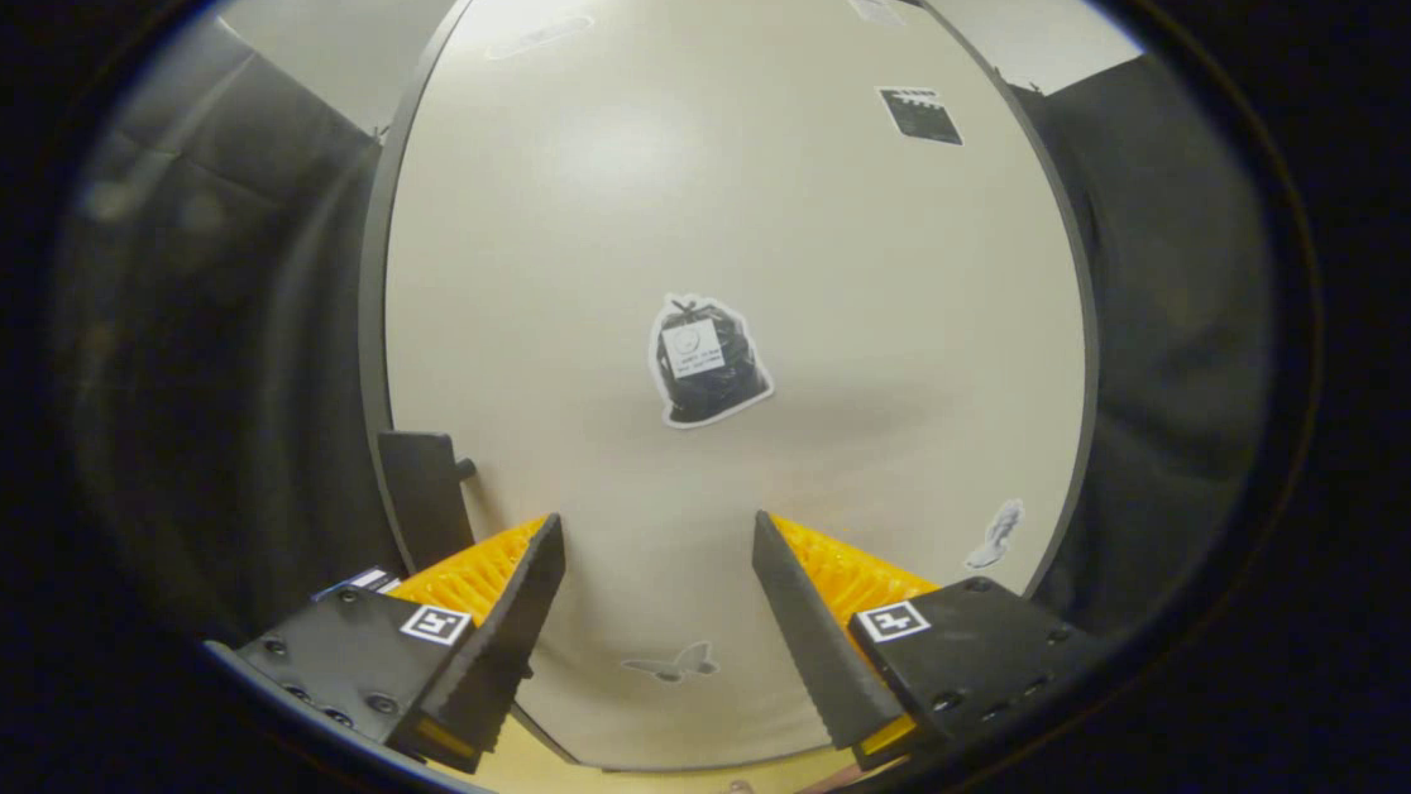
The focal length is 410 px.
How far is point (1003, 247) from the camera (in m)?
0.14
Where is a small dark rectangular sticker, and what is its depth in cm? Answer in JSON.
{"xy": [917, 109], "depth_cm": 14.5}
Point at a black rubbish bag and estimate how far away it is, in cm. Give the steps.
Pixel: (714, 378)
Opposite edges: (658, 366), (751, 347)
Span in the image = √((751 − 658)² + (366 − 347)²) = 95 px
Actual span ≈ 3.4 cm
Distance from the camera = focal length × actual span / span in the image = 410 × 3.4 / 95 = 14.7 cm
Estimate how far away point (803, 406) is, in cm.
14.6
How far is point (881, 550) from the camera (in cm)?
14.2
